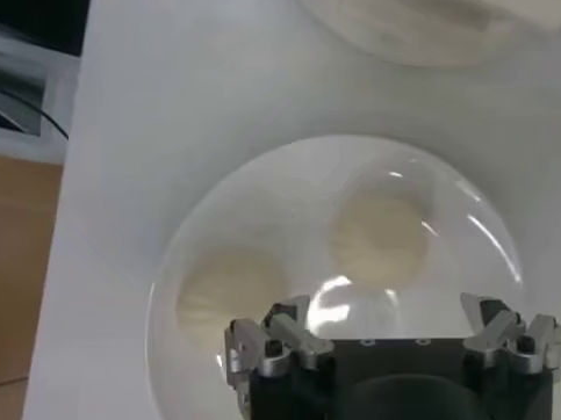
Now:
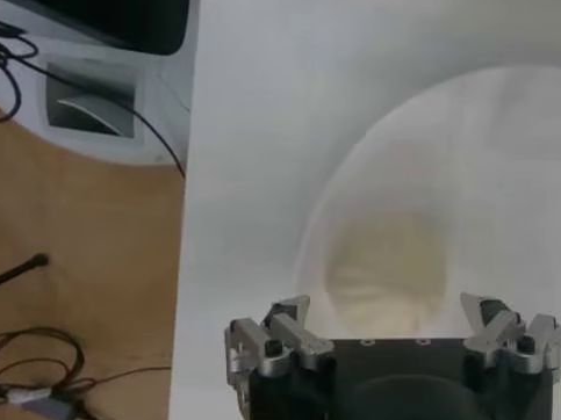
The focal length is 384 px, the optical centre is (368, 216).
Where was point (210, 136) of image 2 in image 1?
[87, 169]
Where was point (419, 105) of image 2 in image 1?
[271, 160]
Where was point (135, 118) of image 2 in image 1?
[42, 118]
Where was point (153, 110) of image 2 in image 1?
[62, 112]
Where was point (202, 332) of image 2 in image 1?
[64, 341]
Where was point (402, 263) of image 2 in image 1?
[251, 288]
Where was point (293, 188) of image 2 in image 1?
[160, 220]
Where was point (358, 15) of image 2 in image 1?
[228, 80]
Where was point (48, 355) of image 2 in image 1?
out of view
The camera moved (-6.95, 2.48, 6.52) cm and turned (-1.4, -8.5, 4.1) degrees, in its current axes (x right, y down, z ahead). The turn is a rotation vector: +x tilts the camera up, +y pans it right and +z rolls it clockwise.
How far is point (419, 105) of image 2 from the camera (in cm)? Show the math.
Match in image 1: (271, 160)
Lens distortion: small
With the camera's turn undone = (271, 160) rotated by (1.4, 8.5, -4.1) degrees = (326, 157)
Parallax in x = 326 − 419 = -93 px
Pixels from centre = 326 − 368 = -42 px
Depth = (focal length × move right − pixels from centre × move ahead) / parallax = (384 × (-6.95) − (-42) × 6.52) / (-93) = (-2668.8 − (-273.84)) / (-93) = -2394.96 / (-93) = 25.8 cm
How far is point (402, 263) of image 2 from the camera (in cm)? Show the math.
Match in image 1: (251, 288)
Lens distortion: small
With the camera's turn undone = (251, 288) rotated by (1.4, 8.5, -4.1) degrees = (316, 282)
Parallax in x = 316 − 402 = -86 px
Pixels from centre = 316 − 368 = -52 px
Depth = (focal length × move right − pixels from centre × move ahead) / parallax = (384 × (-6.95) − (-52) × 6.52) / (-86) = (-2668.8 − (-339.04)) / (-86) = -2329.76 / (-86) = 27.1 cm
